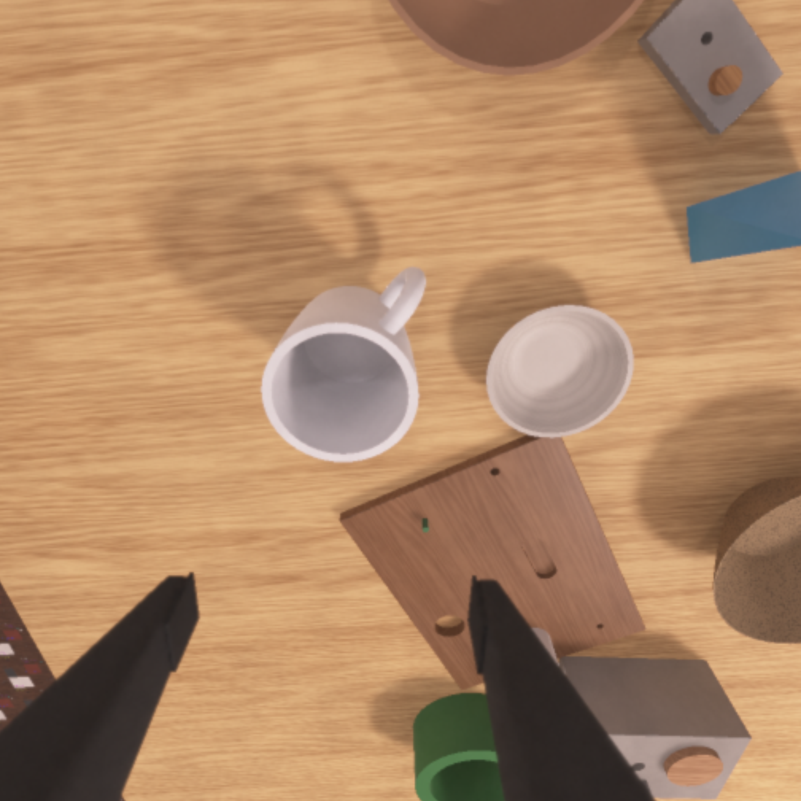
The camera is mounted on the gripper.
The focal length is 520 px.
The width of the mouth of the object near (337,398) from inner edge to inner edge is 6.5 cm.
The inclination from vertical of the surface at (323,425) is 2°.
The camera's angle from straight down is 28°.
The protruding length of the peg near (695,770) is 0.6 cm.
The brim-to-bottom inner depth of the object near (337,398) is 7.3 cm.
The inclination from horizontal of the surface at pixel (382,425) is 89°.
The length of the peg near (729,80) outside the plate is 0.7 cm.
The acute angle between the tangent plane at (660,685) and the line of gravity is 0°.
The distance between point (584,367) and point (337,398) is 15.2 cm.
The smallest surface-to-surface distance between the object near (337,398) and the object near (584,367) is 4.5 cm.
